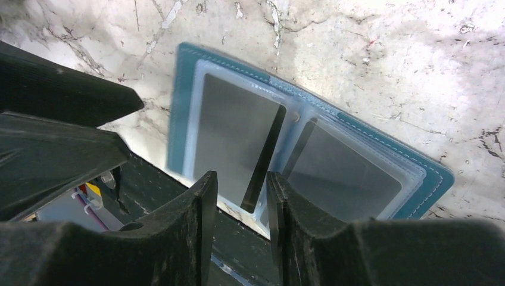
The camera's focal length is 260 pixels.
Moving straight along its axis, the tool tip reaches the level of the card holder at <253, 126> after 3.3 cm.
